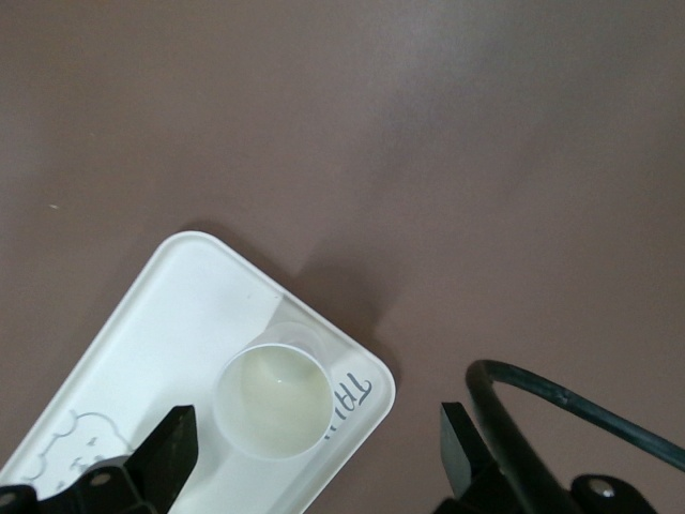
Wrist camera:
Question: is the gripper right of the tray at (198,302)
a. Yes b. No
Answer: a

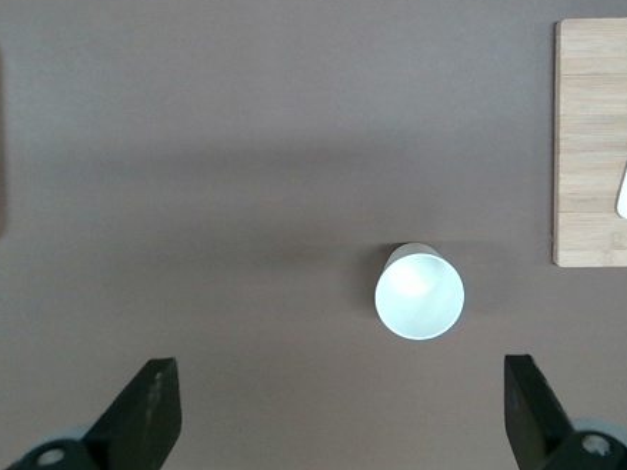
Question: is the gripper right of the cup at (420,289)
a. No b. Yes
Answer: a

